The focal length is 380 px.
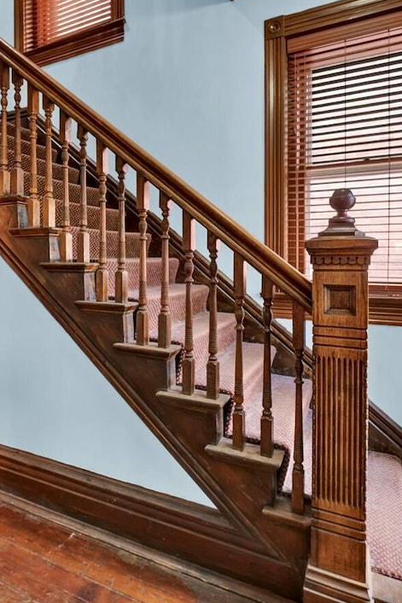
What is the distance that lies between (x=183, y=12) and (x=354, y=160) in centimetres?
150

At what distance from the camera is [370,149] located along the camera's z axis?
1998 millimetres

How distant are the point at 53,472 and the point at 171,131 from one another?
2104 mm

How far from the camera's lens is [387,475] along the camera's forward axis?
1850 mm

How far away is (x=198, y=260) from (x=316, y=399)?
1.33 m

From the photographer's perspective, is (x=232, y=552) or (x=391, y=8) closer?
(x=232, y=552)

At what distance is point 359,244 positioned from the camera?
1.16 m

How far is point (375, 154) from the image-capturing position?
78.7 inches

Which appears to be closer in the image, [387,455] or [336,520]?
[336,520]

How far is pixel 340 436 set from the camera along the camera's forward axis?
1275mm

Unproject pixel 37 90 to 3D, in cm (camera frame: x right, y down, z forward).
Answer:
(-79, -102, 174)

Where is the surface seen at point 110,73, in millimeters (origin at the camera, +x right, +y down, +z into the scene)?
(-669, -1681, 2667)

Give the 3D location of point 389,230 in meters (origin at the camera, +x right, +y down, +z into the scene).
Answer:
(0.98, -0.38, 2.01)

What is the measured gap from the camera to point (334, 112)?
205 centimetres

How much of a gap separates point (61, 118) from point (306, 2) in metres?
1.52

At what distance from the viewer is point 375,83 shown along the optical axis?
1948 mm

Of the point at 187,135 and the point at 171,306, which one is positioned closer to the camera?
the point at 171,306

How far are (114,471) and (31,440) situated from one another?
0.56 meters

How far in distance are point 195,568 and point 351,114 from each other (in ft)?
7.40

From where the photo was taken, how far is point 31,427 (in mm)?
2097

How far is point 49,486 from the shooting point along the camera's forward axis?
1.98 metres

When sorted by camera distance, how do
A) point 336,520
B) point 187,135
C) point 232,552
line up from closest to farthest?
point 336,520 → point 232,552 → point 187,135

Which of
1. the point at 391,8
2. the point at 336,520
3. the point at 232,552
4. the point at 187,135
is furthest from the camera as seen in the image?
the point at 187,135
